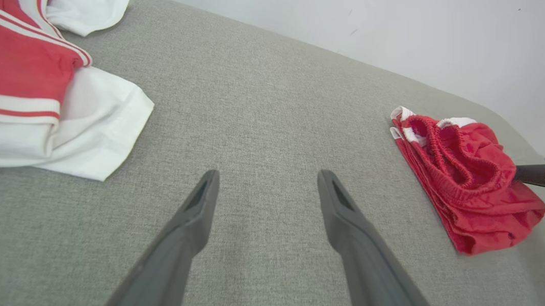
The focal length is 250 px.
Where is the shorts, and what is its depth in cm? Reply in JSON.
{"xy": [460, 179], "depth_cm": 22.6}
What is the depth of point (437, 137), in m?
0.245
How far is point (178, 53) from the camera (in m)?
0.240
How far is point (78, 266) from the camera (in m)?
0.122
